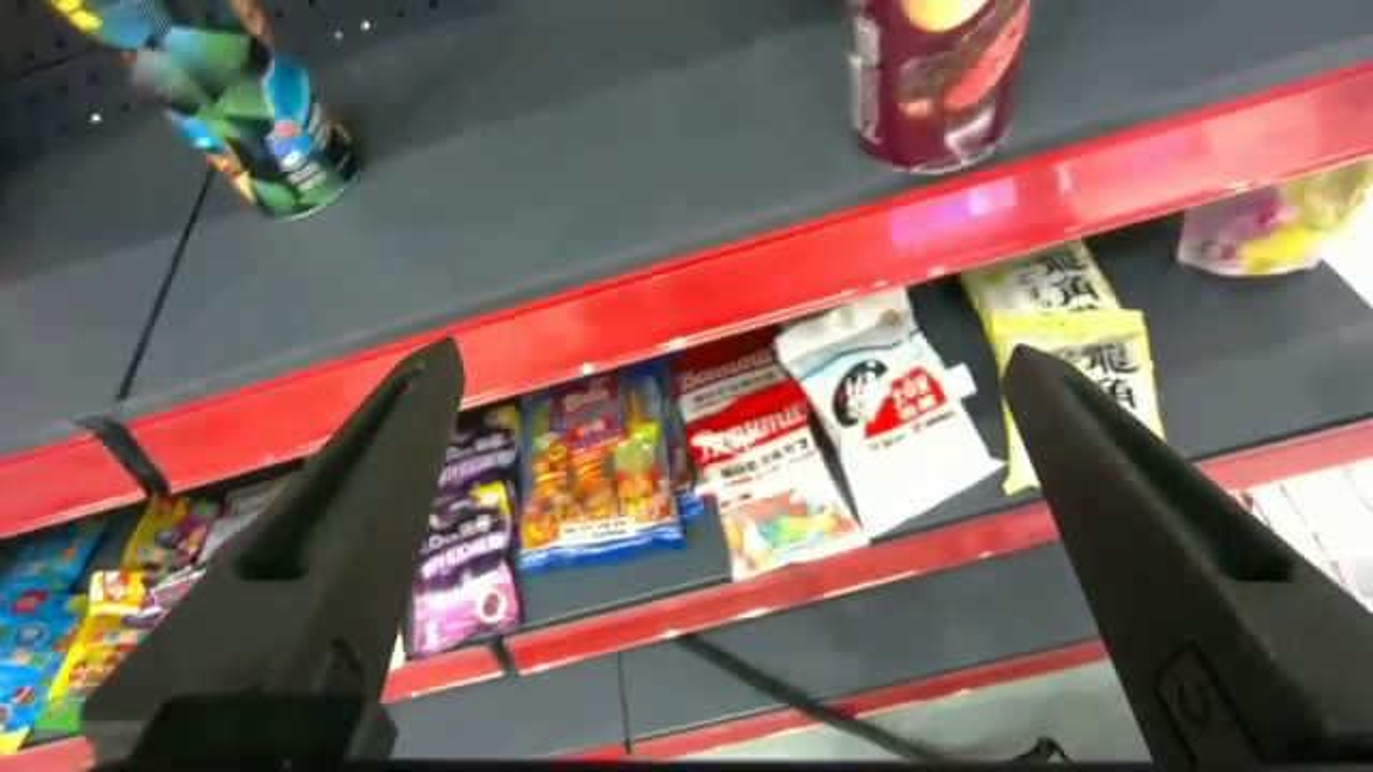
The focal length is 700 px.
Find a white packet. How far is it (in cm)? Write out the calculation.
Position in the image: (884, 389)
Edge pixels: (827, 435), (953, 373)
Size in the image = sqrt((953 - 827)**2 + (435 - 373)**2) = 140 px
True size ~ 13.2 cm
Distance = focal length * true size / size in the image = 700 * 13.2 / 140 = 66.0 cm
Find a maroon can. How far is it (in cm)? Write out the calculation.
Position in the image: (936, 46)
Edge pixels: (852, 86), (1011, 86)
Size in the image = 1011 - 852 = 159 px
True size ~ 5.9 cm
Distance = focal length * true size / size in the image = 700 * 5.9 / 159 = 26.0 cm
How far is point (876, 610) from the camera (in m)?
0.968
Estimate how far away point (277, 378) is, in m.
0.325
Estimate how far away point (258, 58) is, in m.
0.332
